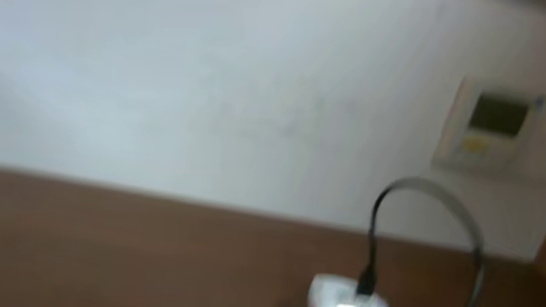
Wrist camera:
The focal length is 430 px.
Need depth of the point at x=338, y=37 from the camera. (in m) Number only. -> 0.588
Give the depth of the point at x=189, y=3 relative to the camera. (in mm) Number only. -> 561
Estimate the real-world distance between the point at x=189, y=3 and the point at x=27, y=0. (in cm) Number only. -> 20.2
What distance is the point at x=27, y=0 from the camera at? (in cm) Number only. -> 54.5
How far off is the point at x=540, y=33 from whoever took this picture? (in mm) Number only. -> 606
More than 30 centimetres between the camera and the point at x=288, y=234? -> Yes.
